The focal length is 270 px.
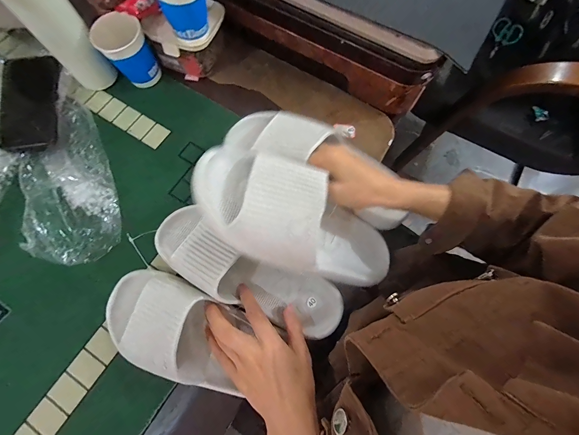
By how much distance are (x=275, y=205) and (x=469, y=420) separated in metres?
0.210

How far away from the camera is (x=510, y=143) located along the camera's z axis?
779 mm

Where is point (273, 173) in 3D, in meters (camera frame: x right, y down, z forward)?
(-0.017, -0.046, 0.283)

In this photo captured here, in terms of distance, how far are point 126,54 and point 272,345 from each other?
454mm

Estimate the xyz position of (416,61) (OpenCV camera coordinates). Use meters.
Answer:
(0.173, -0.212, 0.368)

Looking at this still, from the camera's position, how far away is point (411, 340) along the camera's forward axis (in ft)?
0.714

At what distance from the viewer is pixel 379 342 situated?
229 millimetres

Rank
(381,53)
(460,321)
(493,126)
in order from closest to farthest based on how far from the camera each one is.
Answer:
1. (460,321)
2. (381,53)
3. (493,126)

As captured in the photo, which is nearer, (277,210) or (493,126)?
(277,210)

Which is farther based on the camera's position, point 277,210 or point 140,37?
point 140,37

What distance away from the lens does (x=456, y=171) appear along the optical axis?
120.2 cm

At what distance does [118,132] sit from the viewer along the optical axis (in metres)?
0.434

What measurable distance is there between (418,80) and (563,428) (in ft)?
1.313

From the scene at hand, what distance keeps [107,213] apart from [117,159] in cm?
8.5

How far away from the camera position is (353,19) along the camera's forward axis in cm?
36.8

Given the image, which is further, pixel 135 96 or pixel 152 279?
pixel 135 96

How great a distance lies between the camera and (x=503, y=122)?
2.463ft

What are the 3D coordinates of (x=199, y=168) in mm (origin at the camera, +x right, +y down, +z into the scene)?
(-94, -51, 283)

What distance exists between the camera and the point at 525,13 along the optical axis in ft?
3.489

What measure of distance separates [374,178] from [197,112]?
312mm

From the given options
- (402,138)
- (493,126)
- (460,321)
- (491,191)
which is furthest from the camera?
(402,138)

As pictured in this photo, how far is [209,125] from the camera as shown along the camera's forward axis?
44.0 cm

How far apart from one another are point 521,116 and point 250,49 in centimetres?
75.7
